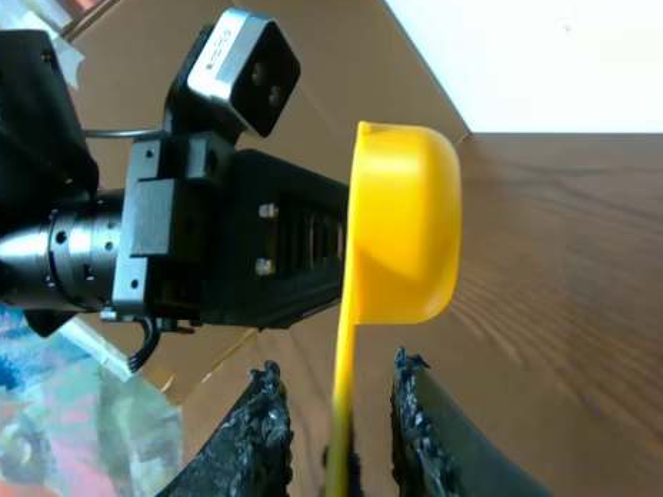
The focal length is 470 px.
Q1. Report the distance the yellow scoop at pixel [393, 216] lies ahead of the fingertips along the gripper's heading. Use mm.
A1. 34mm

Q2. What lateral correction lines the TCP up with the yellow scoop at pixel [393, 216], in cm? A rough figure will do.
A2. 2cm right

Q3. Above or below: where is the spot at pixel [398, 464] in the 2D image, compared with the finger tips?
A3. below

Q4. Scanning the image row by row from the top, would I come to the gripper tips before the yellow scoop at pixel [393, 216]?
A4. no

